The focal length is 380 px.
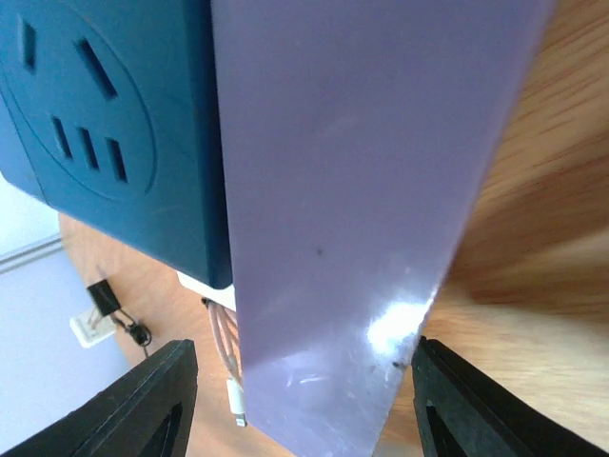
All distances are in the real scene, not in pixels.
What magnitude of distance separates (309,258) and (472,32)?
4.1cm

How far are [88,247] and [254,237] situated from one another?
552mm

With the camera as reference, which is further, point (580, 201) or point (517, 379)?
point (517, 379)

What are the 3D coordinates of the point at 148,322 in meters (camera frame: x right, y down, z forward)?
(-0.175, 0.111, 0.427)

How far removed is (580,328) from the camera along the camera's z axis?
80 mm

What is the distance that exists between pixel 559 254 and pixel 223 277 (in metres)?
0.07

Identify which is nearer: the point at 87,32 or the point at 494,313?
the point at 87,32

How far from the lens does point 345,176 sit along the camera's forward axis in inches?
2.12

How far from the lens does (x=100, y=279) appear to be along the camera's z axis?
56.6 cm

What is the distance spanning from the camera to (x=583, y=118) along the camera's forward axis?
0.214 feet

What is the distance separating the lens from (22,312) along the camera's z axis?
0.76 m

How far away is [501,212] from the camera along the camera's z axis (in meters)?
0.08

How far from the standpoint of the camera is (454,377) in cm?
7.0

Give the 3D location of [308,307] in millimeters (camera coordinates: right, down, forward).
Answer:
(1, 16, 74)

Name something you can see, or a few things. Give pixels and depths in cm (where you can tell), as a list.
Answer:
- cube (105,124)
- lilac block (362,171): 5.2 cm

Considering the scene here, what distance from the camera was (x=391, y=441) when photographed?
15.4 cm

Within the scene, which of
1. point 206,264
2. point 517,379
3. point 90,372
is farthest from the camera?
point 90,372
